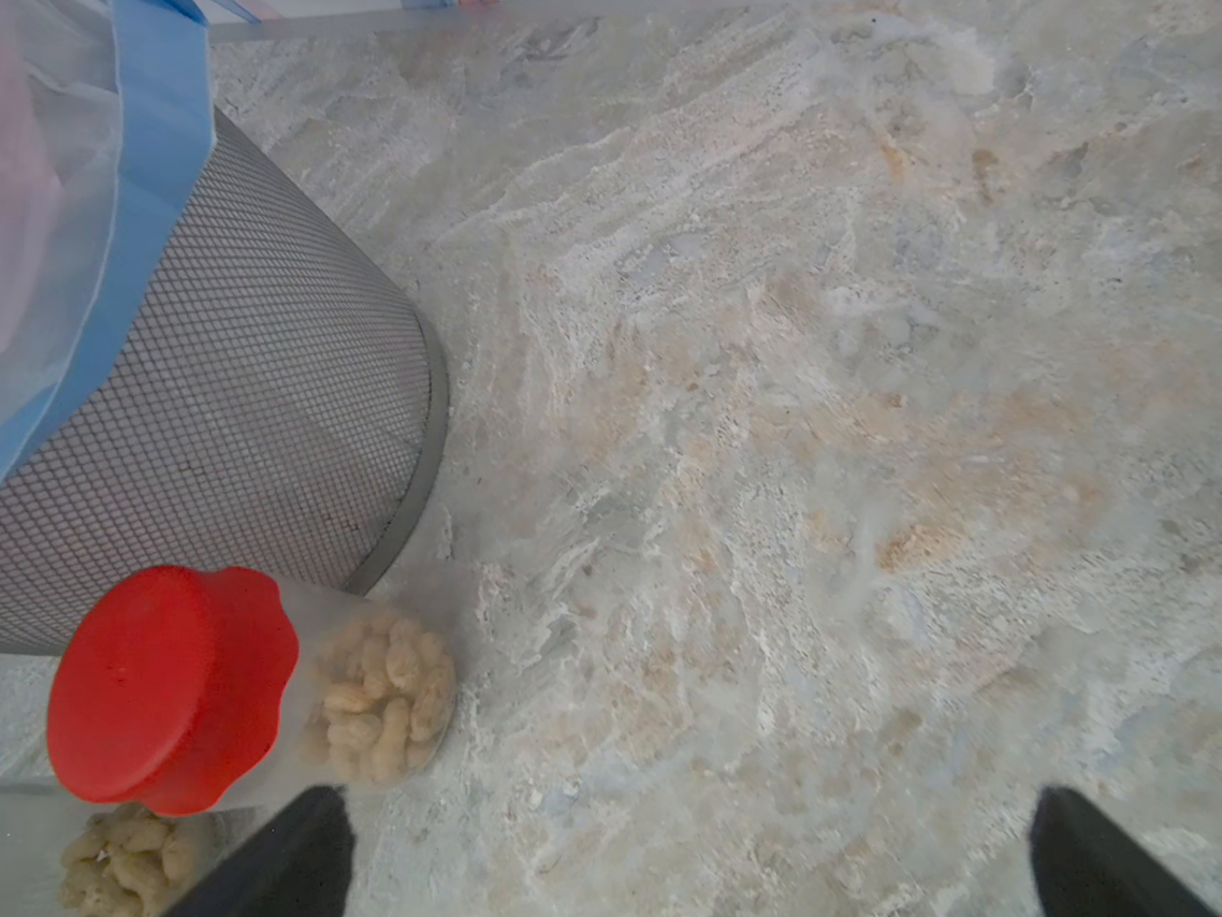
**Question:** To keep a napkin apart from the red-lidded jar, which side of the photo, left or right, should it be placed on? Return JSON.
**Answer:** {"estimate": "right"}

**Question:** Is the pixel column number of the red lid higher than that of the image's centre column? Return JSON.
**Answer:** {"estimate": "no"}

